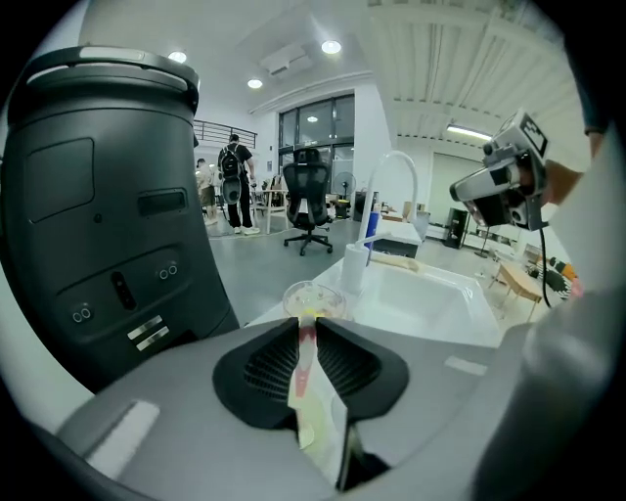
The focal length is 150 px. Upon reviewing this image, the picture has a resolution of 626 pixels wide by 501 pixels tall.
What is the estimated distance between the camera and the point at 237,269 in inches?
56.90

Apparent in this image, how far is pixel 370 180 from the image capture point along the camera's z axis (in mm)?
294

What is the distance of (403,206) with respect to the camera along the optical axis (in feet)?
12.825

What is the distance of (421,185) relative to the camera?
3.478 meters

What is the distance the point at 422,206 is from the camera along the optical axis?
3.648m

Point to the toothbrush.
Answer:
(304, 378)

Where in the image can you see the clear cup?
[315,296]

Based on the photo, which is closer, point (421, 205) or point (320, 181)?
point (320, 181)

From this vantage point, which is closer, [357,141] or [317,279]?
[317,279]

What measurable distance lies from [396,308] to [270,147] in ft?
22.631

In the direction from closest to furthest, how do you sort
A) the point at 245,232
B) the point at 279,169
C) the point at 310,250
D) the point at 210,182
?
the point at 310,250 → the point at 245,232 → the point at 210,182 → the point at 279,169

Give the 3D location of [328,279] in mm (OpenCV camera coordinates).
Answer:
(48, 81, 376)

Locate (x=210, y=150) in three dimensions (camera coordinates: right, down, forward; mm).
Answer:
(-3503, -3486, 4072)

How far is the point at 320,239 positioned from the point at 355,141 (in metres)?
3.905

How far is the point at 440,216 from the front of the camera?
137.28 inches

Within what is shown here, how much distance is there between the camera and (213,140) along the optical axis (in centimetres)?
403.9

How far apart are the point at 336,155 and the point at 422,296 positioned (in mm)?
5429

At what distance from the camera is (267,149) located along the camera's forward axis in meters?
5.423

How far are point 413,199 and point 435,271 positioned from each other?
270 mm
